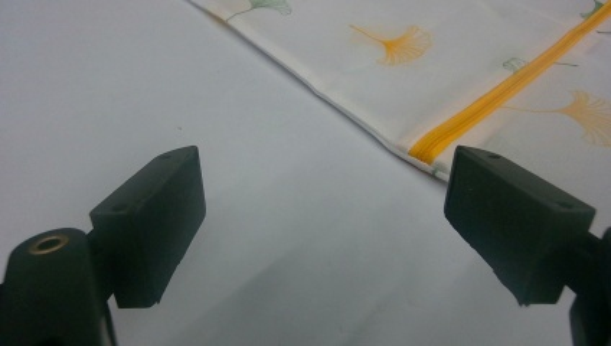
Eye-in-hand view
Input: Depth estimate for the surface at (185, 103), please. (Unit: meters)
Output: About 0.190 m from the camera.
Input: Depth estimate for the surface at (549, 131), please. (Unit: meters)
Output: About 0.180 m from the camera.
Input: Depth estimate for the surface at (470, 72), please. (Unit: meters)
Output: About 0.214 m from the camera.
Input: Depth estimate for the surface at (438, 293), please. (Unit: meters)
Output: About 0.119 m from the camera.
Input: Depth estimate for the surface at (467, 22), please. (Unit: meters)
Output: About 0.259 m from the camera.
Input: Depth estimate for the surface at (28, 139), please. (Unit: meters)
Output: About 0.165 m from the camera.
